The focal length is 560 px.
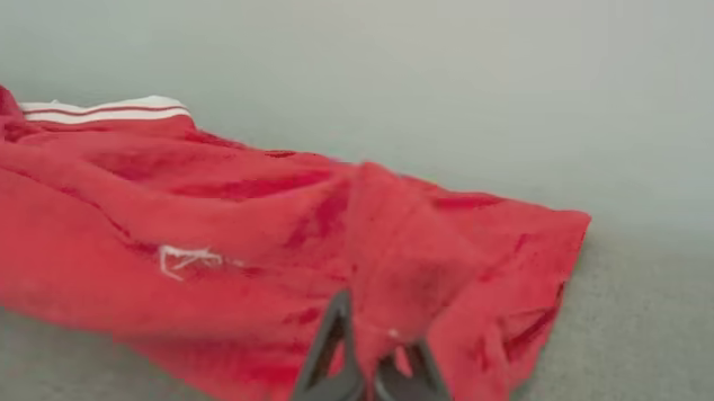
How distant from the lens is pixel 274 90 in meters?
0.549

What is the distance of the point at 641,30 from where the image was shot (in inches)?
15.69

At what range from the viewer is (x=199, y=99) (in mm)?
592

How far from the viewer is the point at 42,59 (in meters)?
0.656

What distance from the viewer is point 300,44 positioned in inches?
20.14

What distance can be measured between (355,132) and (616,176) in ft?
0.772

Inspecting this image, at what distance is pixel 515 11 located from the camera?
1.400 ft

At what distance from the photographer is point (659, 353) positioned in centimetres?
24.9

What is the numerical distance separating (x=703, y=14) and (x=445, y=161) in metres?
0.223

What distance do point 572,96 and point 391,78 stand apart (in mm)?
151

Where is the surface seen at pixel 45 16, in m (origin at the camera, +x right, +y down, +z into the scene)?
(-0.335, -0.197, 0.617)

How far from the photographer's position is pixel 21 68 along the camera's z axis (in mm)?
677

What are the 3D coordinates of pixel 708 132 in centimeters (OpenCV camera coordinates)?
(26.2, -5.1, 41.3)

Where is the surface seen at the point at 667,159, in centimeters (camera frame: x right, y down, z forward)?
(24.4, -3.3, 43.6)

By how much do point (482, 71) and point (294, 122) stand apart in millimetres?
194

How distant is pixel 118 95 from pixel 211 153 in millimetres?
330

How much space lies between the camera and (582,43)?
419mm

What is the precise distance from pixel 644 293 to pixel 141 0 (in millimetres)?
510
